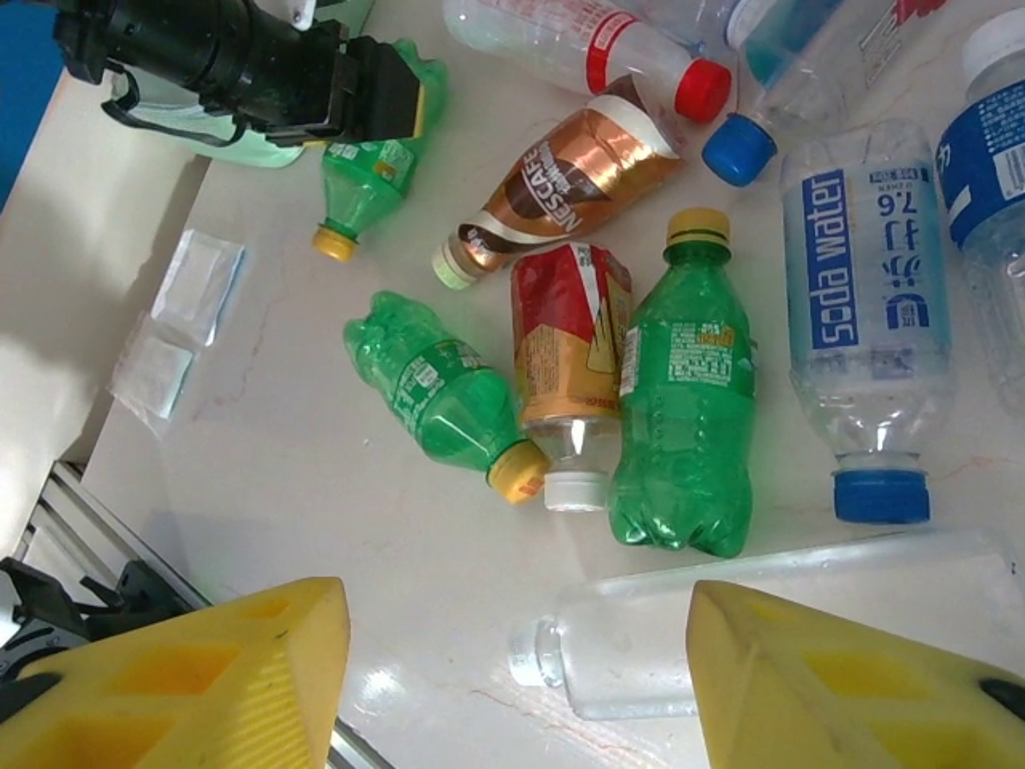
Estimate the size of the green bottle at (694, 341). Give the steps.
Real span ≈ 15.7 cm
Edge pixels: (677, 547), (706, 211)
Span in the image = √((706 − 677)² + (547 − 211)²) = 337 px
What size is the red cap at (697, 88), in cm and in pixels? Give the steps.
Real span ≈ 2.8 cm
Edge pixels: (680, 80), (725, 102)
Span in the image = √((725 − 680)² + (102 − 80)²) = 50 px
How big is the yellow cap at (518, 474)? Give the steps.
Real span ≈ 2.9 cm
Edge pixels: (501, 492), (541, 451)
Span in the image = √((541 − 501)² + (492 − 451)²) = 57 px
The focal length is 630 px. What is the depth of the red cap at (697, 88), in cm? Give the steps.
Distance from the camera = focal length × real span ÷ span in the image = 630 × 2.8 ÷ 50 = 35.3 cm
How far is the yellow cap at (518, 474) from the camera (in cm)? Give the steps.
Distance from the camera = focal length × real span ÷ span in the image = 630 × 2.9 ÷ 57 = 32.1 cm
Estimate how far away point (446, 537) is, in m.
0.382
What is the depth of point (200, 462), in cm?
53.3
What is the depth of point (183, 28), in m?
0.308
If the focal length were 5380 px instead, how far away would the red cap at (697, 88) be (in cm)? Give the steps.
Distance from the camera = focal length × real span ÷ span in the image = 5380 × 2.8 ÷ 50 = 301.3 cm
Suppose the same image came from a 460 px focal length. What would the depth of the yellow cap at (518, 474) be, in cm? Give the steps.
Distance from the camera = focal length × real span ÷ span in the image = 460 × 2.9 ÷ 57 = 23.4 cm
